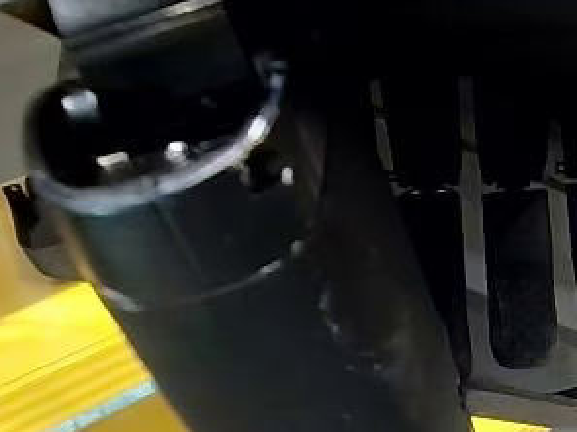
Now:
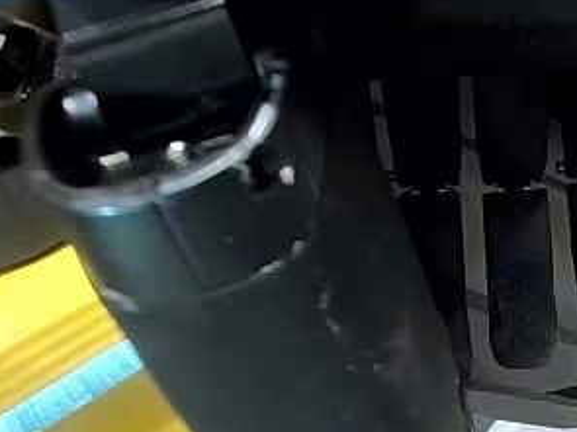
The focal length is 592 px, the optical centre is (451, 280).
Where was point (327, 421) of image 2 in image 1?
on the gripper
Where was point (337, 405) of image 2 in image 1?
on the gripper
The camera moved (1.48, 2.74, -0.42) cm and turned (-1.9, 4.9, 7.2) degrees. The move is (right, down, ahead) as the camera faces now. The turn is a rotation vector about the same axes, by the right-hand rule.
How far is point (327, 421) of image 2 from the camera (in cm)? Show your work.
In image 1: it moves with the camera, so can't triangulate
Depth ≈ 5.9 cm
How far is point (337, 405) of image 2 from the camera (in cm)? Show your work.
In image 1: it moves with the camera, so can't triangulate
Depth ≈ 5.8 cm
